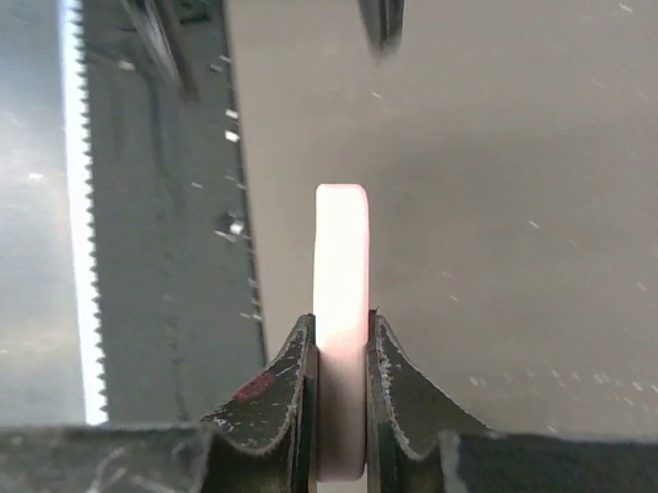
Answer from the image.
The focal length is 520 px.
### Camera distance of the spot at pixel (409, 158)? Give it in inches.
14.1 in

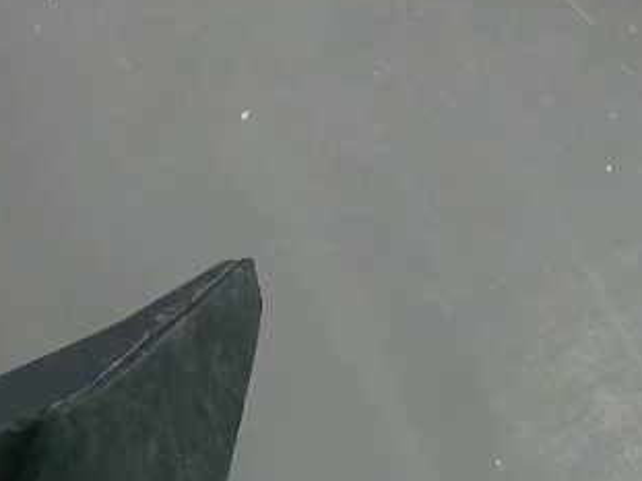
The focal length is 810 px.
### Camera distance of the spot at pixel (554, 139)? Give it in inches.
14.4 in

